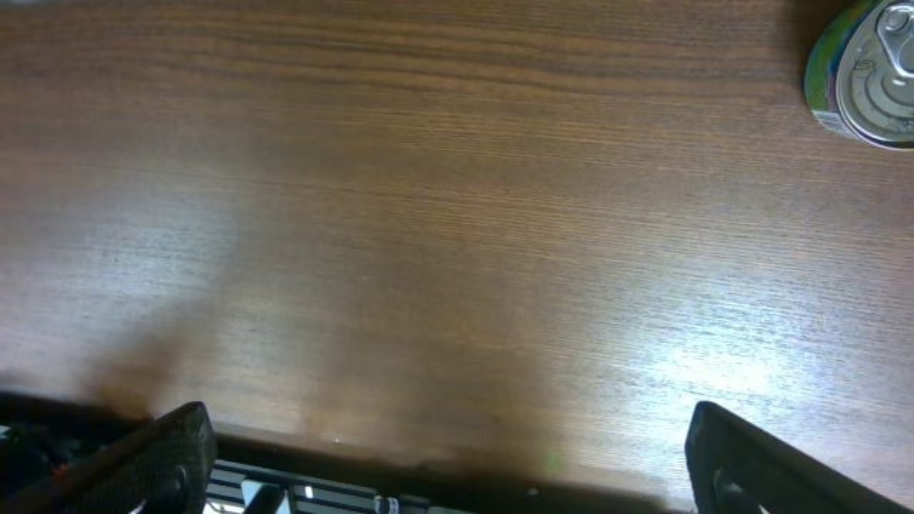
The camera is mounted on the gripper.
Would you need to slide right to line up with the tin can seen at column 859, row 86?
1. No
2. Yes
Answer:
2
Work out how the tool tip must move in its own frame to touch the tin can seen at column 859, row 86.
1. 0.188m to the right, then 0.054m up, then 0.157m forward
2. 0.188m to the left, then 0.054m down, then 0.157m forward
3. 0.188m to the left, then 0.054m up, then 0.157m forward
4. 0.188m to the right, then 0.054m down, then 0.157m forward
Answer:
1
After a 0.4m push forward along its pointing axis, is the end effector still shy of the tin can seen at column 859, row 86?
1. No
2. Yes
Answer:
1
